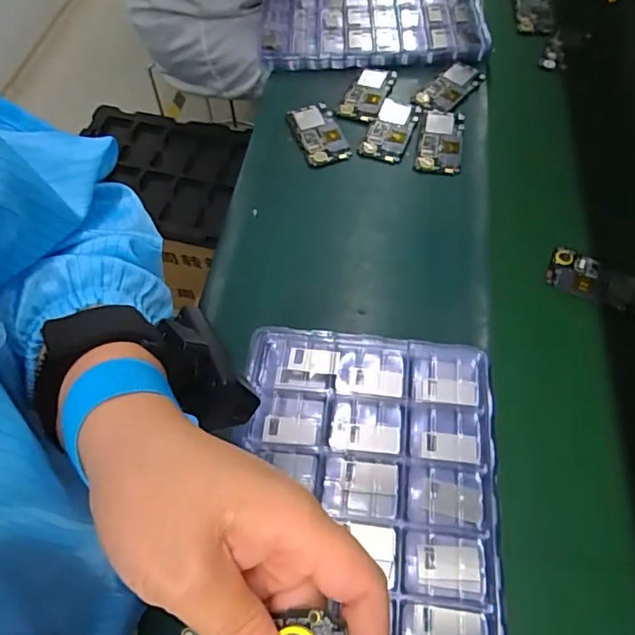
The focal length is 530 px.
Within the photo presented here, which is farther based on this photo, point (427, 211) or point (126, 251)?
point (427, 211)

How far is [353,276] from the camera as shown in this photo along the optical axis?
64.8 centimetres

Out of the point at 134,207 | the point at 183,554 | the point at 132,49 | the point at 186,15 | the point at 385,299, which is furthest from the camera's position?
the point at 132,49

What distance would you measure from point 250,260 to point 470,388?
342mm

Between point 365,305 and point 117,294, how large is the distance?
1.342 ft

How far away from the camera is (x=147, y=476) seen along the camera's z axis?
18.5cm

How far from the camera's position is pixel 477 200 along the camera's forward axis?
26.65 inches

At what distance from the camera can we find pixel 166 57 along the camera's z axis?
104.5cm

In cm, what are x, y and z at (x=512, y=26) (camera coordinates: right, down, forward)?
(30.0, -44.8, 79.8)

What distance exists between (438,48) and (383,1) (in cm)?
12.1

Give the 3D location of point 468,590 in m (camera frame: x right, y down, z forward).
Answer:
(0.104, 0.187, 0.376)

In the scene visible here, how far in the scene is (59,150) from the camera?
25.7 centimetres

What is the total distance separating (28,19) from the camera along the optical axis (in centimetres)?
123.7

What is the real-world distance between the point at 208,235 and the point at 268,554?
0.93 metres

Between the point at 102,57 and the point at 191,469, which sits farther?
the point at 102,57

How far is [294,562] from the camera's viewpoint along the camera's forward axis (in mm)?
186

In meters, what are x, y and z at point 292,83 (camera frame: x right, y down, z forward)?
(-0.037, -0.359, 0.801)

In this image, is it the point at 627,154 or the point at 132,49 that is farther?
the point at 132,49

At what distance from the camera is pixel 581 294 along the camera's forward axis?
0.62 meters

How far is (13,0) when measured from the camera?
3.937ft

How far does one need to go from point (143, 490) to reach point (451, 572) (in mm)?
280

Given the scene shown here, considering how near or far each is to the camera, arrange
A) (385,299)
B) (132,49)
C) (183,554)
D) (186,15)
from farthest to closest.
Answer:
(132,49) → (186,15) → (385,299) → (183,554)

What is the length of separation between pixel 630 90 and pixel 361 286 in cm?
48.2
